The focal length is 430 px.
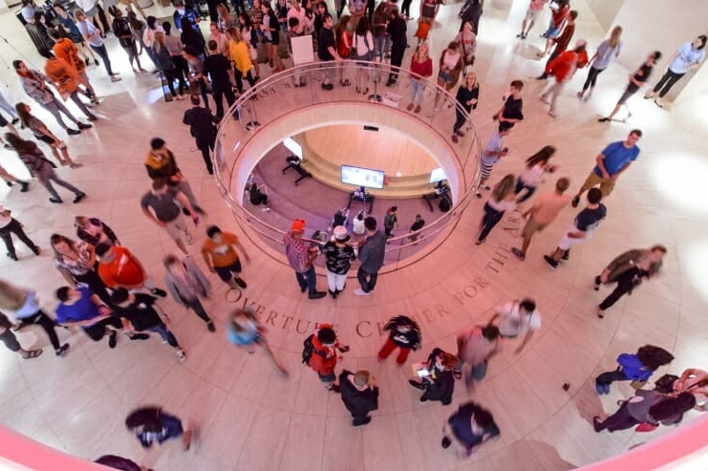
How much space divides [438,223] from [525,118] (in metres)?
4.16

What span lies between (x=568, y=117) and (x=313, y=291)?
687cm

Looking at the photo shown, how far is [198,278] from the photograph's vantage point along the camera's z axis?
19.8 feet

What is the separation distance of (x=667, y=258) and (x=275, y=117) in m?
7.94

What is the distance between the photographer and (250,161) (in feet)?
30.5

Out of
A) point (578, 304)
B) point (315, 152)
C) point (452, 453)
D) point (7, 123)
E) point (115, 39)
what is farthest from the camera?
point (315, 152)

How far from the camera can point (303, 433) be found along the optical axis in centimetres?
547

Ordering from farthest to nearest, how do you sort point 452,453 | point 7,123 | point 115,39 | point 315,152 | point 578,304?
point 315,152, point 115,39, point 7,123, point 578,304, point 452,453

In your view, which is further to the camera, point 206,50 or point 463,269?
point 206,50

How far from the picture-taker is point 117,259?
17.9ft

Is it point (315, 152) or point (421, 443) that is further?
point (315, 152)

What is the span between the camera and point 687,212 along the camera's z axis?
7.77m

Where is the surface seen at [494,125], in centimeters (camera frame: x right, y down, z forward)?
(295, -230, 907)

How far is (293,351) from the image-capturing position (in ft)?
20.3

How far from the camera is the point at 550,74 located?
10.0 m

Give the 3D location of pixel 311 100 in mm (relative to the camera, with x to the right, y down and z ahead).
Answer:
(-972, -3091, 9928)

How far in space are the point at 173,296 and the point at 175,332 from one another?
799mm

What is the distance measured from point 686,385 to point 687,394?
0.17 m

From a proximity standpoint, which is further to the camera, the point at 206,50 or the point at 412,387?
the point at 206,50

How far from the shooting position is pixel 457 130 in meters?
8.93

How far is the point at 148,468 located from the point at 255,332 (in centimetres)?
202

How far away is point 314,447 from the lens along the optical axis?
5.37m

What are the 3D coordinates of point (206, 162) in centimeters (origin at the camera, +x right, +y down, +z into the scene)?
(-282, -138, 824)
